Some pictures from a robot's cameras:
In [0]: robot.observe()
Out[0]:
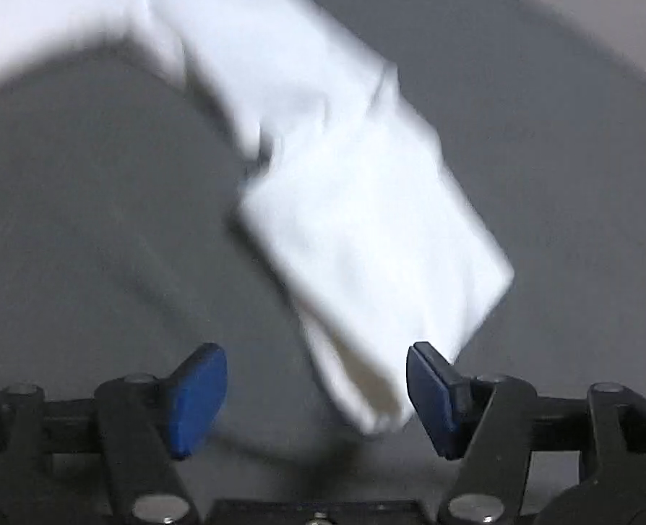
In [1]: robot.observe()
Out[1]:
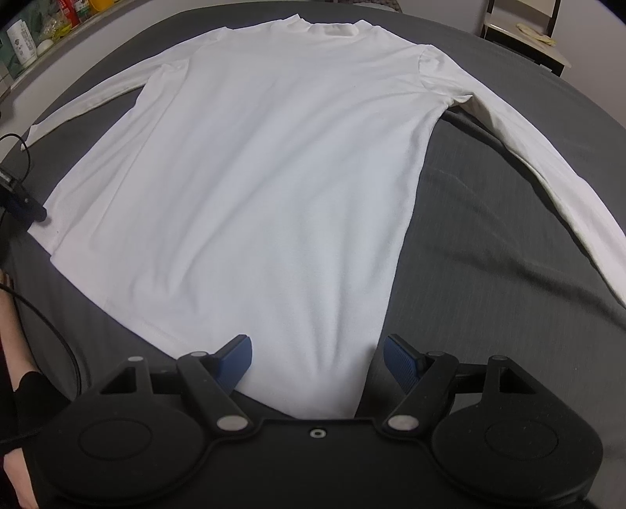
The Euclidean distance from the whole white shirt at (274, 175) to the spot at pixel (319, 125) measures 0.084 m.
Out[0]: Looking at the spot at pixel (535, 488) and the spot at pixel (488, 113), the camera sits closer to the spot at pixel (535, 488).
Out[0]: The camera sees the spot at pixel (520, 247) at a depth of 0.241 m.
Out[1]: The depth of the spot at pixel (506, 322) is 0.192 m.
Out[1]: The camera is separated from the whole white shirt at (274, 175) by 0.252 m.
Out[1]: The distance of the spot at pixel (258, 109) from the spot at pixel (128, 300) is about 0.251 m.
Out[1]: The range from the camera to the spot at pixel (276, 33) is 0.411 m.
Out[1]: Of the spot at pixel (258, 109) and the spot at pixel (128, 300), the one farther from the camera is the spot at pixel (258, 109).
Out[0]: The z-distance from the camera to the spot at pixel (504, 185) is 0.266 m.
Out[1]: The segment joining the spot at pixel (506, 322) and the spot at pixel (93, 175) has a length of 0.471 m.
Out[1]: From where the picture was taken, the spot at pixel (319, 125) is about 0.279 m away.
